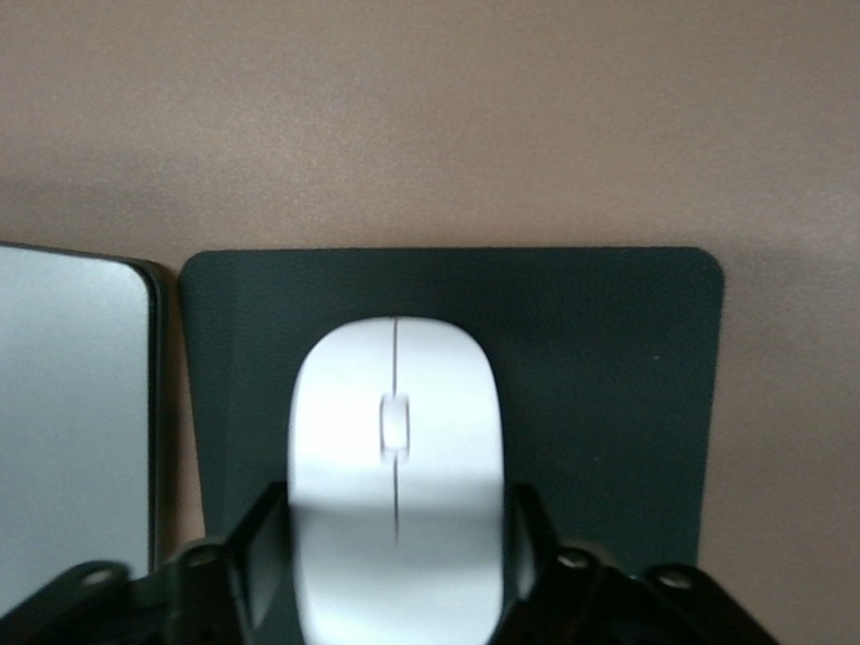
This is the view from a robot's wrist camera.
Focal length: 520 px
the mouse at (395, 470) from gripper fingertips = 3.8 centimetres
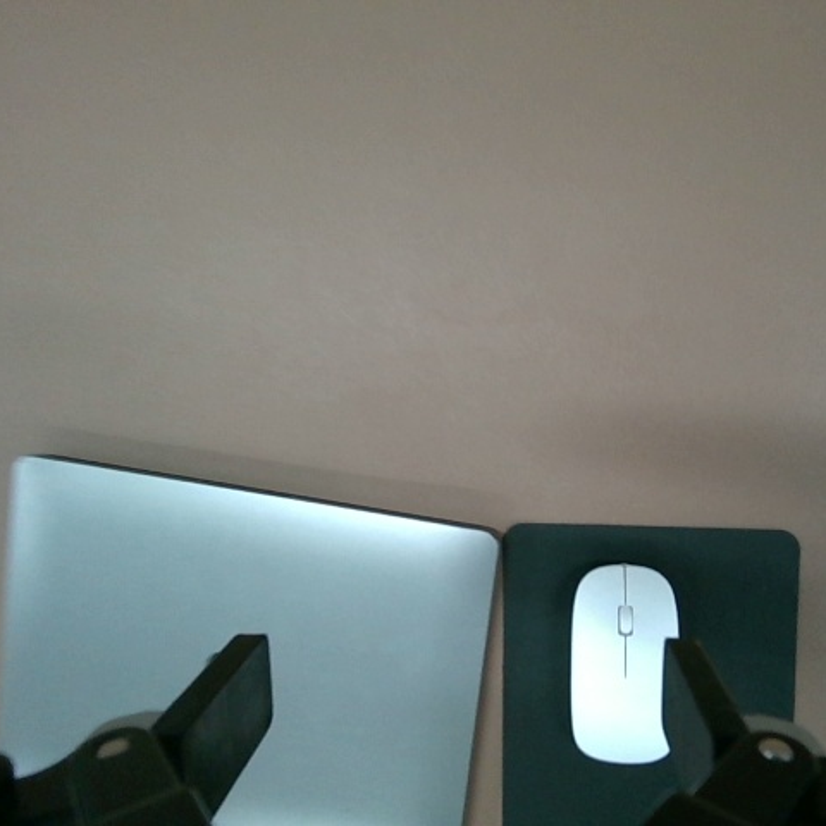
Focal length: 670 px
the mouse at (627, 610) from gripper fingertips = 21.9 centimetres
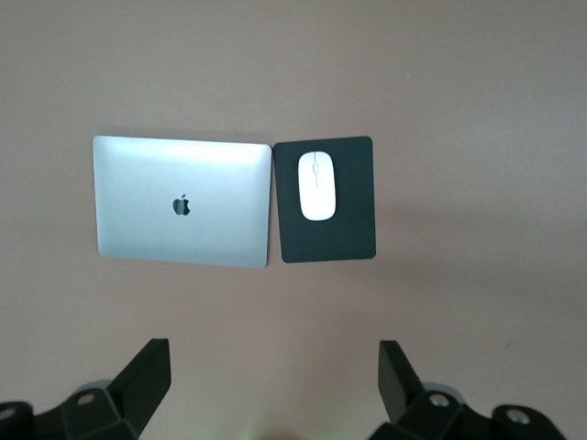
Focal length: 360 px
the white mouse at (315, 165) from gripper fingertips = 44.5 centimetres
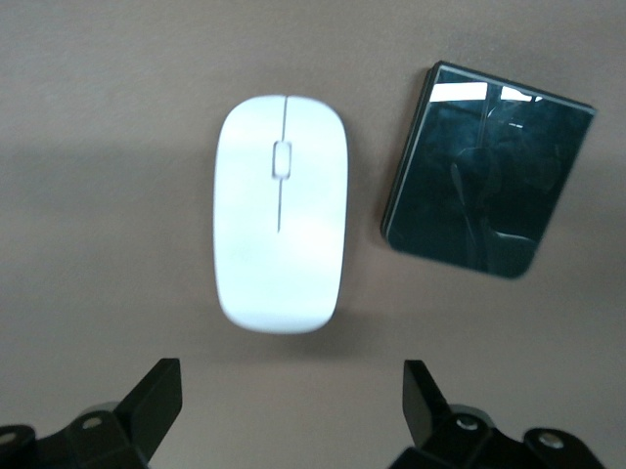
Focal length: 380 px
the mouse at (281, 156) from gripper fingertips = 9.6 centimetres
